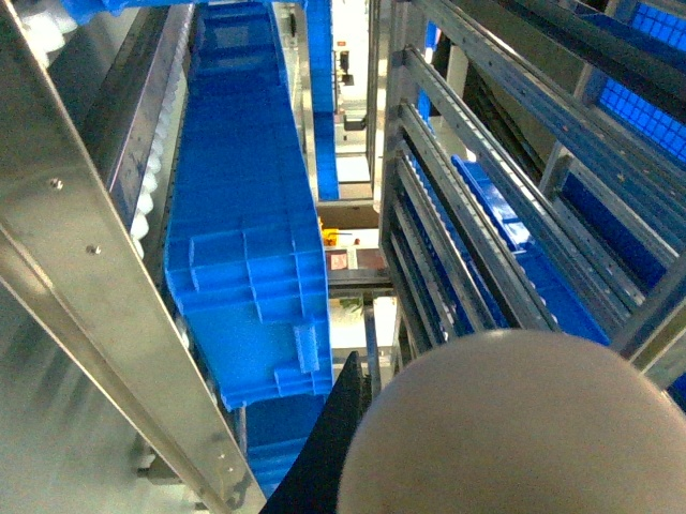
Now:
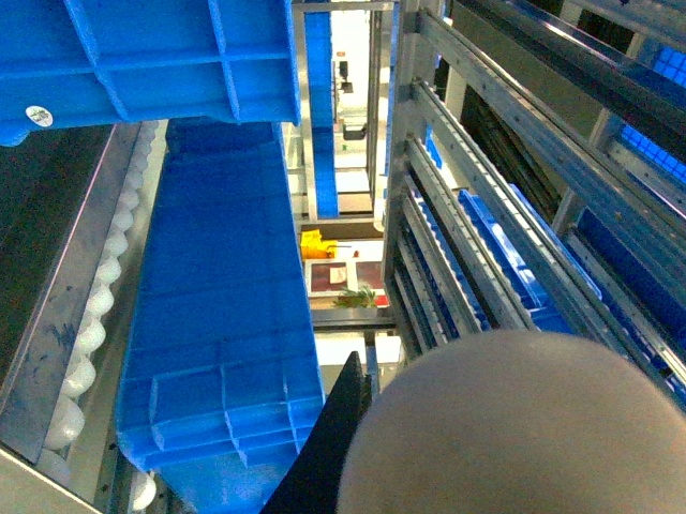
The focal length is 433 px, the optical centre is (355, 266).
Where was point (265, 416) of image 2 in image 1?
[278, 268]
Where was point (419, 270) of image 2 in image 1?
[413, 229]
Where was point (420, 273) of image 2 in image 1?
[414, 232]
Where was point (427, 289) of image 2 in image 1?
[420, 245]
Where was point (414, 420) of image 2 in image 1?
on the gripper
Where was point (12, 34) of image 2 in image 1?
out of view
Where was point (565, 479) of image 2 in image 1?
on the gripper
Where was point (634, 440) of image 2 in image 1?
on the gripper
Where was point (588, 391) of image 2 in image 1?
on the gripper
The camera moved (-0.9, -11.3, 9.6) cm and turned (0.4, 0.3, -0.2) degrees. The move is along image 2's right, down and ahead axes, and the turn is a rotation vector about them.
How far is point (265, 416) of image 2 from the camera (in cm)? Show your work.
In image 1: (278, 268)
Lens distortion: small
Corrected for the turn = (278, 268) rotated by (-0.4, -0.3, 0.2) degrees = (276, 271)
Disparity in y = 271 − 416 = -145 px
Pixels from centre = 271 − 266 = 5 px
Depth = (focal length × move down − pixels from centre × move ahead) ÷ disparity = (433 × (-11.3) − 5 × 9.6) ÷ (-145) = (-4892.9 − 48) ÷ (-145) = -4940.9 ÷ (-145) = 34.1 cm
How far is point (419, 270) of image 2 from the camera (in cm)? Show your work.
In image 1: (413, 229)
Lens distortion: small
Corrected for the turn = (413, 229) rotated by (-0.4, -0.3, 0.2) degrees = (411, 232)
Disparity in y = 232 − 270 = -38 px
Pixels from centre = 232 − 266 = -34 px
Depth = (focal length × move down − pixels from centre × move ahead) ÷ disparity = (433 × (-11.3) − (-34) × 9.6) ÷ (-38) = (-4892.9 − (-326.4)) ÷ (-38) = -4566.5 ÷ (-38) = 120.2 cm
